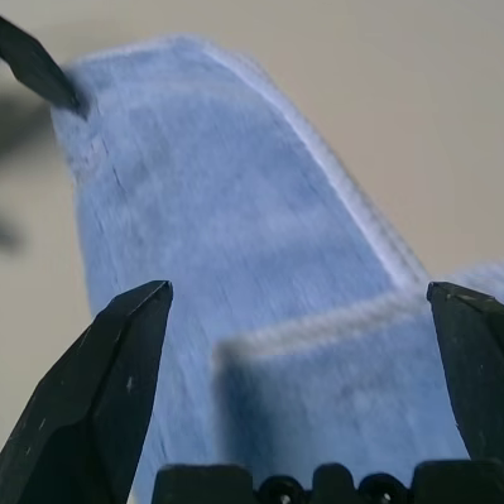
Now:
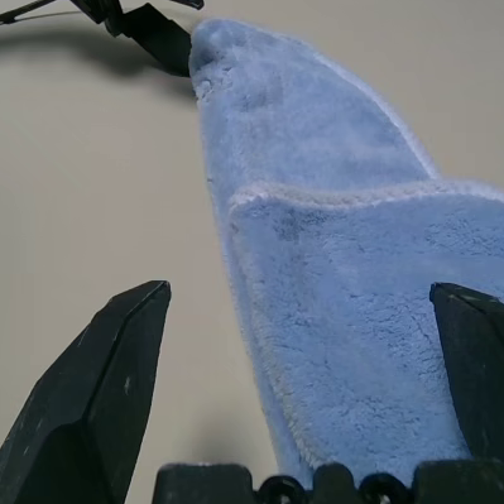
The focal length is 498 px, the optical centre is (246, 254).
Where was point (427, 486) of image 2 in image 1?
on the gripper
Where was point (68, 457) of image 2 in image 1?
on the gripper
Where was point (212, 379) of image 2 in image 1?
out of view
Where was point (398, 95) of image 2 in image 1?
[323, 84]
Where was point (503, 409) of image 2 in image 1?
on the gripper
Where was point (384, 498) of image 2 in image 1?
on the gripper
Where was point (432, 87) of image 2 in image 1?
[369, 49]
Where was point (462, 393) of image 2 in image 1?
on the gripper
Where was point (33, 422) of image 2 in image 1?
on the gripper
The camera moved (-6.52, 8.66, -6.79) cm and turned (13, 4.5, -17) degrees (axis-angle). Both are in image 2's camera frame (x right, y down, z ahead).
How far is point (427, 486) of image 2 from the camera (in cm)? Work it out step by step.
In image 1: it moves with the camera, so can't triangulate
Depth ≈ 6.0 cm
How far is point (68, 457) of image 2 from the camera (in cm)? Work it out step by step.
In image 1: it moves with the camera, so can't triangulate
Depth ≈ 7.6 cm
